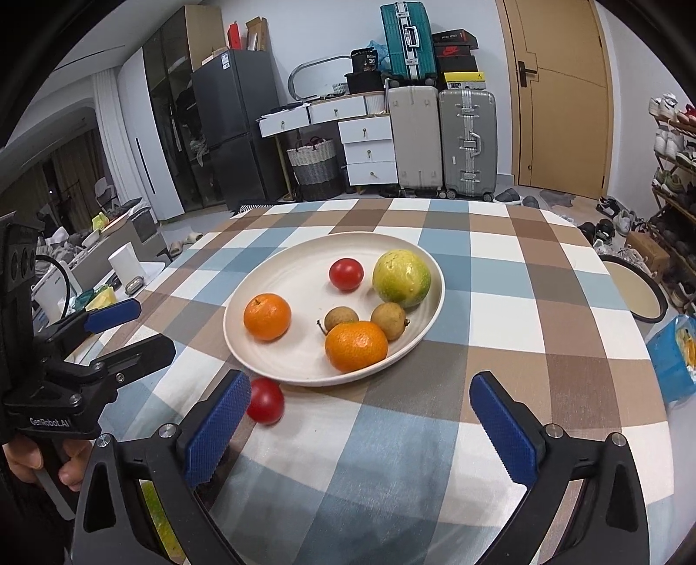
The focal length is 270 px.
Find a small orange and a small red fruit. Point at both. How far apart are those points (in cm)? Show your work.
Small orange: pixel (266, 312), depth ≈ 20.5 cm
Small red fruit: pixel (346, 273), depth ≈ 24.1 cm
Gap across the image ≈ 7.2 cm
Depth gap = 24.1 − 20.5 = 3.6 cm
Total distance = √(gap across the image² + depth gap²) = √(7.2² + 3.6²) = 8.0 cm
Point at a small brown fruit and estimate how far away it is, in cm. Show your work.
Pixel: (390, 316)
Edge pixels: (378, 305), (403, 333)
Size in pixels = √((403 − 378)² + (333 − 305)²) = 38 px
Real size ≈ 2.6 cm
Depth = focal length × real size ÷ size in pixels = 270 × 2.6 ÷ 38 = 18.5 cm
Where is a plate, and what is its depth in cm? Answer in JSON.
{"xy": [296, 273], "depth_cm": 29.3}
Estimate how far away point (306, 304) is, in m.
0.25
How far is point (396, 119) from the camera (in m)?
1.45
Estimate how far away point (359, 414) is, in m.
0.16
